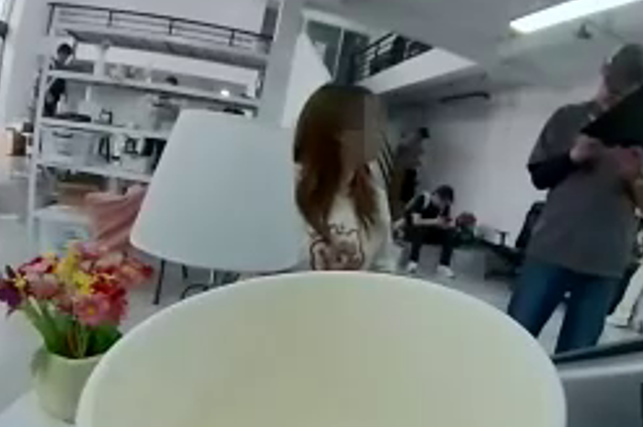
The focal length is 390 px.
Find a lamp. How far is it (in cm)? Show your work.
Location: (217, 209)
Edge pixels: (211, 270), (242, 117)
Size in the image = sqrt((242 - 211)^2 + (270 - 117)^2) = 156 px
Actual size: about 16.9 cm
Distance = focal length * actual size / size in the image = 390 * 16.9 / 156 = 42.2 cm
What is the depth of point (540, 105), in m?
4.579
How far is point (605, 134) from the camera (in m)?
1.043
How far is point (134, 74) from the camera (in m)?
3.064
